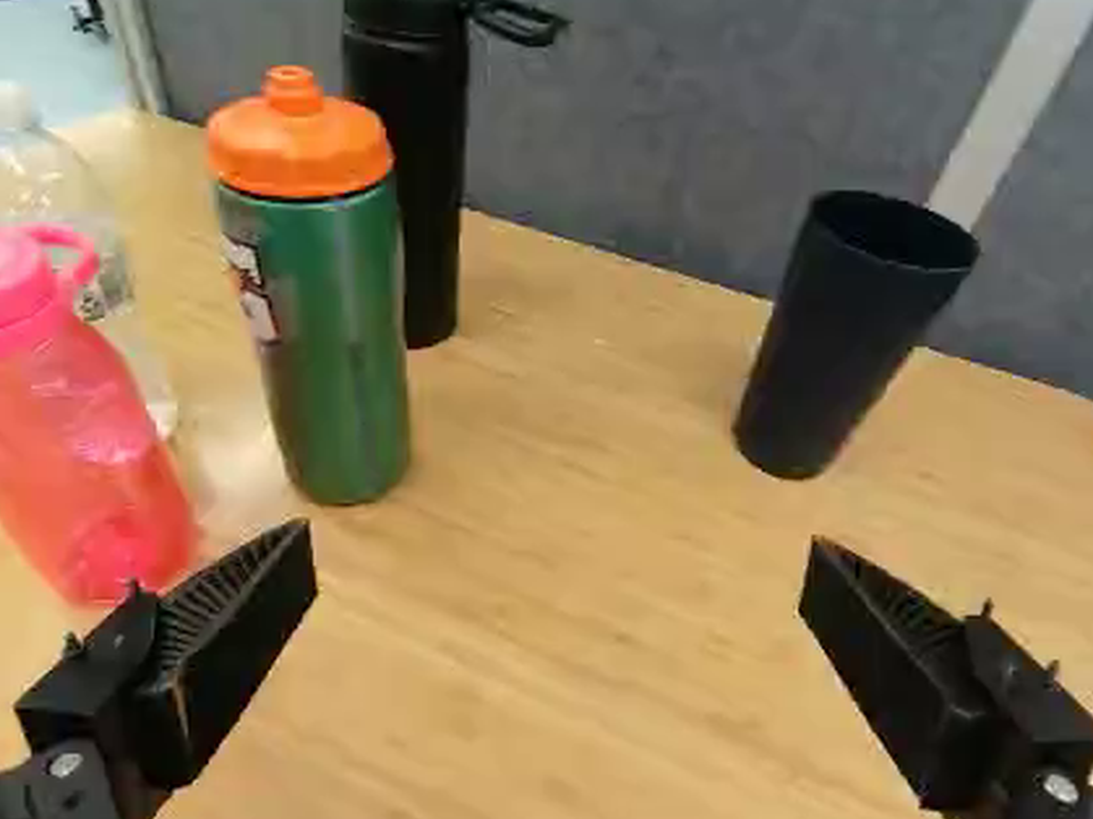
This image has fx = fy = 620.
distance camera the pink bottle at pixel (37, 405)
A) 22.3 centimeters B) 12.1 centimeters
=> A)
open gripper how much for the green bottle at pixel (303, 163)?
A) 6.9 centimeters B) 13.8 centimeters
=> A)
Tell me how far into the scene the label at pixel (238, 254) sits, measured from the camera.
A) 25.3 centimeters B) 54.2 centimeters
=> A)
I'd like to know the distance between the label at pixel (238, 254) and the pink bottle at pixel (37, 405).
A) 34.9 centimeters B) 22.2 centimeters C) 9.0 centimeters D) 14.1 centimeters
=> C)
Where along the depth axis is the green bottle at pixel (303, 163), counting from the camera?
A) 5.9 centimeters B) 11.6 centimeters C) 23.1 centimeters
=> C)
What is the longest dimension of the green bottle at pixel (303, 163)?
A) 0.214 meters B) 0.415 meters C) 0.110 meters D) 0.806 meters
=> A)
